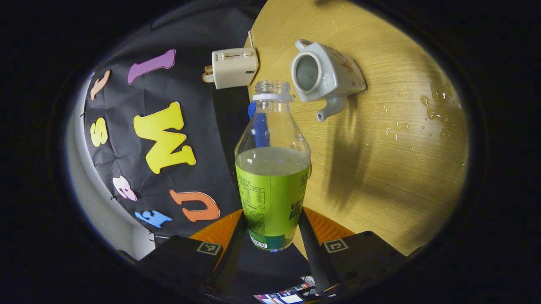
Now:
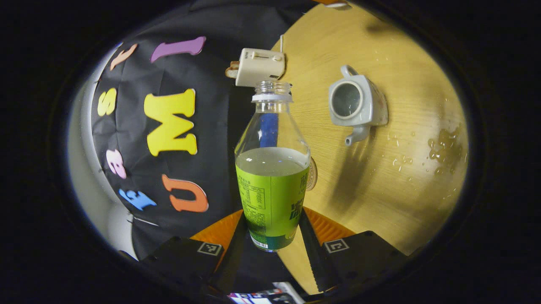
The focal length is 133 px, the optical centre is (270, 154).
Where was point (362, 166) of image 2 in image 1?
[353, 143]
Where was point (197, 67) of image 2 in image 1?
[174, 80]
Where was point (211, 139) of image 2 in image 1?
[206, 147]
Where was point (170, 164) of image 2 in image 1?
[174, 178]
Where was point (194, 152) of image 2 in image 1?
[193, 162]
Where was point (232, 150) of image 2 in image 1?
[231, 153]
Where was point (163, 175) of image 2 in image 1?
[170, 190]
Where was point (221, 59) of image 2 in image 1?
[195, 67]
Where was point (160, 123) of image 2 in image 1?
[154, 141]
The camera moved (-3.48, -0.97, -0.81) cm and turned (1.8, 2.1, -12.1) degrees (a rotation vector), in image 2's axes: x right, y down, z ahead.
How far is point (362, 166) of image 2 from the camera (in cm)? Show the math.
Same point in image 1: (353, 143)
Lens distortion: too large to triangulate
Depth: about 17.9 cm
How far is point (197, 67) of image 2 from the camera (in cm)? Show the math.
Same point in image 1: (174, 80)
Lens distortion: too large to triangulate
Depth: about 42.5 cm
